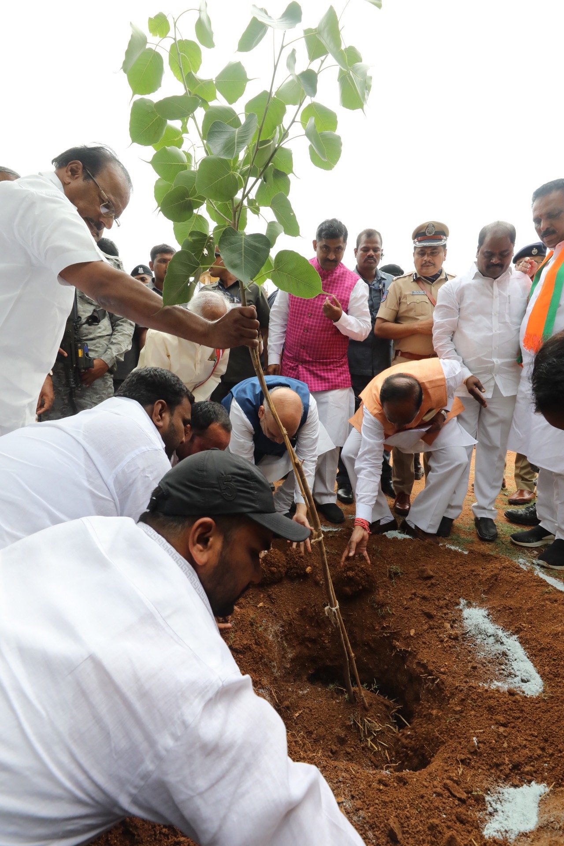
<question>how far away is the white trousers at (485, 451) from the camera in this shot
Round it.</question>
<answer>Around 2.9 meters.</answer>
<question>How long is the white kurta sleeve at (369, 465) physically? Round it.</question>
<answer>Around 0.5 meters.</answer>
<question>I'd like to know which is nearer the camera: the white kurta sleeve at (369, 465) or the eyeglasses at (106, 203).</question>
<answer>The eyeglasses.</answer>
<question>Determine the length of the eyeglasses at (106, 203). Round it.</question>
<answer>Around 0.2 meters.</answer>
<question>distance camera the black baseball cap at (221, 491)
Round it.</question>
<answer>Around 1.2 meters.</answer>
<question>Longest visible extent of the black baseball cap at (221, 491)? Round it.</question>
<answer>Around 0.3 meters.</answer>
